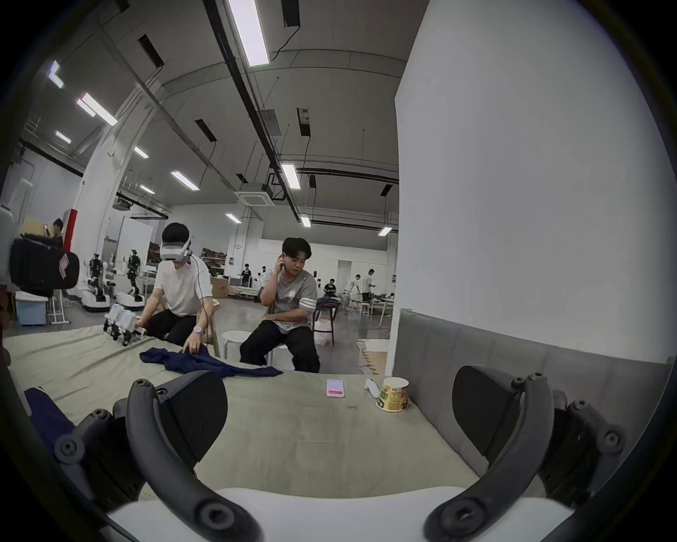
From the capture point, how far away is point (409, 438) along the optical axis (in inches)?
18.22

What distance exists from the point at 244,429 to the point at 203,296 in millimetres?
984

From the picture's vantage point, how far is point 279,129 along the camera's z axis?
4.793 meters

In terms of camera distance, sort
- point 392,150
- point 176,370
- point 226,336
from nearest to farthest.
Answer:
point 176,370, point 226,336, point 392,150

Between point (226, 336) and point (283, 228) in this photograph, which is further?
point (283, 228)

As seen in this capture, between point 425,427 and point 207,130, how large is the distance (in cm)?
770.5

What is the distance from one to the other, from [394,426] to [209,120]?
723.2 centimetres

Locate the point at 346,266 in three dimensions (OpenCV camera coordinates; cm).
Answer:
(33.7, -23.8, 891.6)

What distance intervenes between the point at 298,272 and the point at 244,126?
228.86 inches

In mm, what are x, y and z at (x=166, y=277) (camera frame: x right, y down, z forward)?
(-1235, 45, 1099)

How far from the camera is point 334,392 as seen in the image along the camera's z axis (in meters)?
0.769

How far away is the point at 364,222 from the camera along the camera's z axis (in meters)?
9.436

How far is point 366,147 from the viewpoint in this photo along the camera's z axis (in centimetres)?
548.1

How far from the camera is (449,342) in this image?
55.9 centimetres

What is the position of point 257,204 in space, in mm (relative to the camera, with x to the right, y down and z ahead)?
(-2581, -2148, 5875)

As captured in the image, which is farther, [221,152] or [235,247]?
[235,247]

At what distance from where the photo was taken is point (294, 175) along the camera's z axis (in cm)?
431.6

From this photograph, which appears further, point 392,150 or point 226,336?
point 392,150

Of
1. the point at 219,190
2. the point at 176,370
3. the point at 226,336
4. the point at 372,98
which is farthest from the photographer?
the point at 219,190

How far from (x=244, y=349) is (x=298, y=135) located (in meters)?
6.149

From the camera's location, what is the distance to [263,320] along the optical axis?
4.698 feet

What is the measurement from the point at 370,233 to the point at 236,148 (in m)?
6.724

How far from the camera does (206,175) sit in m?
6.810
